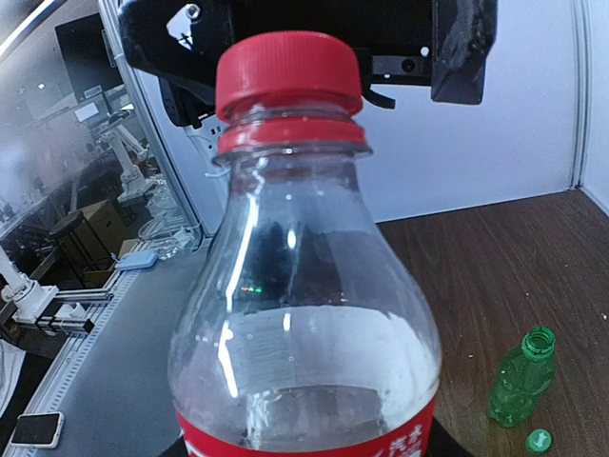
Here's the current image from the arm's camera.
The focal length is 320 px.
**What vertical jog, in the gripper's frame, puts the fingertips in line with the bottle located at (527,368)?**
down 12.4 cm

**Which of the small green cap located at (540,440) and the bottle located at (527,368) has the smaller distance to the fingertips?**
bottle

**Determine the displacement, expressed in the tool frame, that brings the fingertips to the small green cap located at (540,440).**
right 26.0 cm; down 23.2 cm; forward 6.5 cm

